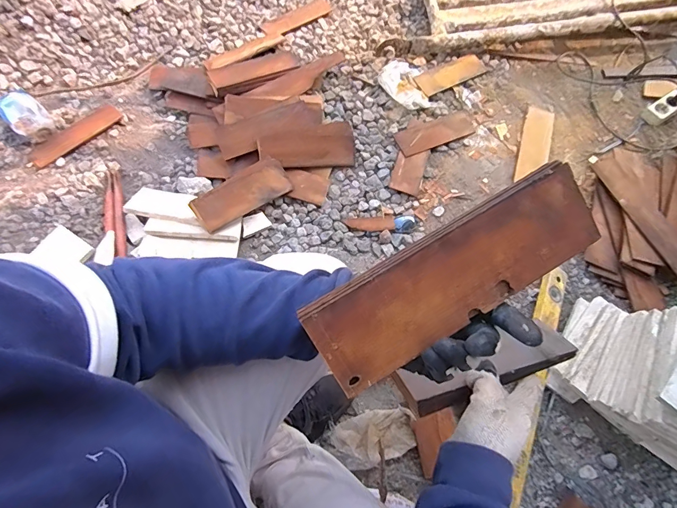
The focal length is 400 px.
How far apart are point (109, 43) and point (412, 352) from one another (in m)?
1.321

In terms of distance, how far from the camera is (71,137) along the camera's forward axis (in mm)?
1030

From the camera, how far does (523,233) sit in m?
0.330

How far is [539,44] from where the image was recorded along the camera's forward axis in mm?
1303

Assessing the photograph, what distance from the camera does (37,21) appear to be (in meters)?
1.123

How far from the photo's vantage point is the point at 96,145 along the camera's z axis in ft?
3.364

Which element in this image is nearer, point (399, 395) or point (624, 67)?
point (399, 395)

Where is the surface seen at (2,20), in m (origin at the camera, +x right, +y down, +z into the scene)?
(-0.939, -0.652, 1.106)

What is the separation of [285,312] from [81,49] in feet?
4.088

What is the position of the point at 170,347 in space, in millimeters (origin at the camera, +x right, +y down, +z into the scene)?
(-142, 78, 333)

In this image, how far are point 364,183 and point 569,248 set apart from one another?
2.386ft

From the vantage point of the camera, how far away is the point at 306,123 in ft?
3.277

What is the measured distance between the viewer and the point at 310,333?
31.1 cm

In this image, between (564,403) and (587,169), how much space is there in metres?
0.654

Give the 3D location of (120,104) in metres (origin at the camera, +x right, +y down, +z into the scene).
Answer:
(-0.607, -0.417, 1.103)

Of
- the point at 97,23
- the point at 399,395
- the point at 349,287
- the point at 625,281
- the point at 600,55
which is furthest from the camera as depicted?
the point at 600,55

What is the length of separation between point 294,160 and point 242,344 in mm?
729

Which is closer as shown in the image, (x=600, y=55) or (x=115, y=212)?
(x=115, y=212)

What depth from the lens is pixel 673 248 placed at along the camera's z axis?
35.74 inches

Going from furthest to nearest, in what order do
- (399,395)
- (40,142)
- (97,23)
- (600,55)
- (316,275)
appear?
(600,55)
(97,23)
(40,142)
(399,395)
(316,275)

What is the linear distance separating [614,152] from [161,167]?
1.223m

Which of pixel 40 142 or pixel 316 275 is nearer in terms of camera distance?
pixel 316 275

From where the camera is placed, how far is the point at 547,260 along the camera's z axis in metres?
0.335
